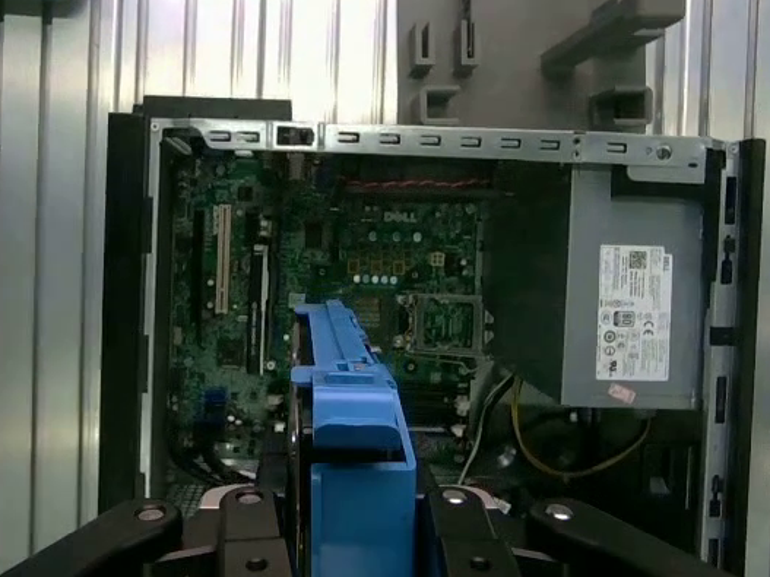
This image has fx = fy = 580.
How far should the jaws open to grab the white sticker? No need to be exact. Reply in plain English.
Roughly 4 centimetres.
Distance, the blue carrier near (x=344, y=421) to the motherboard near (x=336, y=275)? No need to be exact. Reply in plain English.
That's roughly 35 centimetres.
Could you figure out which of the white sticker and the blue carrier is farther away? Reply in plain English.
Probably the white sticker.
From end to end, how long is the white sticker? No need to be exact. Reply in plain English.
It comes to about 8 centimetres.
